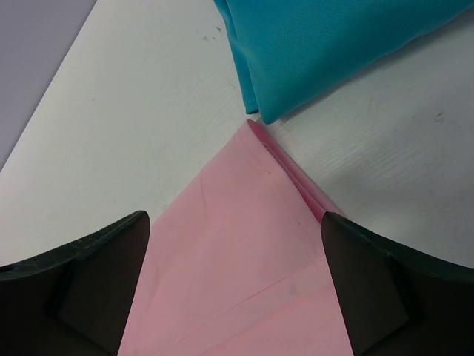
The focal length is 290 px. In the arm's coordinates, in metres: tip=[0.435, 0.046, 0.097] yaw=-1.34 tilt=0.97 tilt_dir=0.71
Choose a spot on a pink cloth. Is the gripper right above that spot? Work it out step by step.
Pink cloth: at (235, 283)
Where the gripper would land: (297, 196)
Offset right in the image: about -0.056 m
Offset up in the image: about -0.081 m
Image right, in the arm's axes = (cos(yaw), sin(yaw)) = (cos(-1.34), sin(-1.34)) = (0.229, -0.973)
Image up, in the arm's axes = (-sin(yaw), cos(yaw)) = (0.973, 0.229)
Move = offset right * image right + offset up * image up = -0.056 * (0.229, -0.973) + (-0.081) * (0.973, 0.229) = (-0.092, 0.036) m
Goal = tip + move = (0.435, 0.046) + (-0.092, 0.036) = (0.343, 0.082) m
Length of the move = sqrt((-0.092)^2 + 0.036^2) = 0.099 m
Lined up (within 0.02 m)? 0.099 >= 0.02, so no
